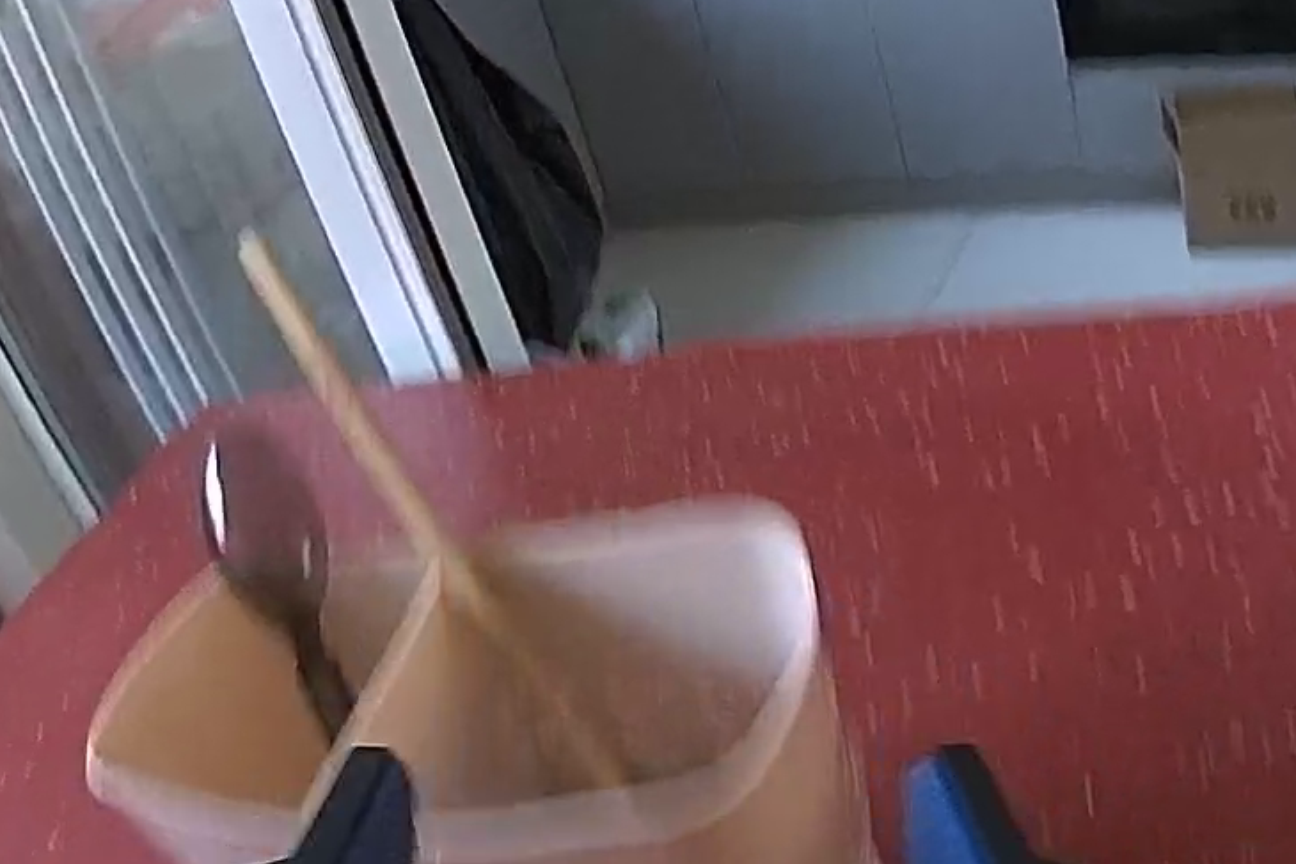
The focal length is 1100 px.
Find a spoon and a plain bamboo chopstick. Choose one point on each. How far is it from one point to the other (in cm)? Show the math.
Spoon: at (265, 538), depth ~ 25.1 cm
Plain bamboo chopstick: at (306, 346), depth ~ 24.0 cm
Offset in the image plane ~ 4.6 cm
Depth offset = 25.1 - 24.0 = 1.1 cm
Total distance = sqrt(offset in the image plane**2 + depth offset**2) = sqrt(4.6**2 + 1.1**2) = 4.7 cm
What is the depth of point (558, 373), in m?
0.60
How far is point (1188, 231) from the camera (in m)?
1.59
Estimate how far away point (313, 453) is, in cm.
61.5
